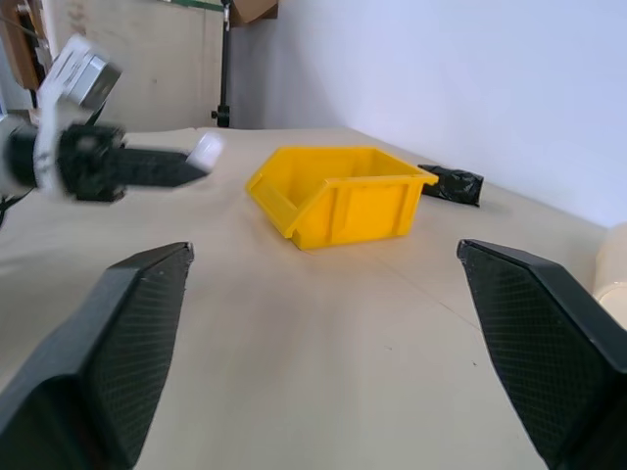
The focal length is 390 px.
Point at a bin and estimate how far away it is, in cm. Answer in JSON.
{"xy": [338, 195], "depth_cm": 38.5}
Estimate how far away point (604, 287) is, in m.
0.35
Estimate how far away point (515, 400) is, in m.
0.08
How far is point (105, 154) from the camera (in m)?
0.26
